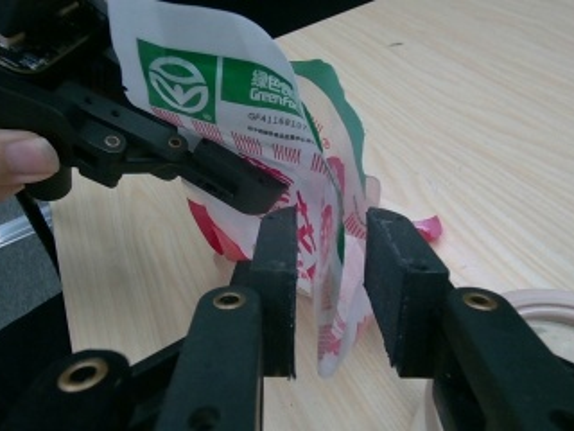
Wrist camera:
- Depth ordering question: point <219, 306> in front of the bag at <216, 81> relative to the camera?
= Yes
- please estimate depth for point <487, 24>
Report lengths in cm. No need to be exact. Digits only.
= 42
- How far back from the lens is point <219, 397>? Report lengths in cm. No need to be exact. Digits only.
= 5
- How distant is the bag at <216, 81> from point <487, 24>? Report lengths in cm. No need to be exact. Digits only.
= 42
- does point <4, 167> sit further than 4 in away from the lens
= Yes
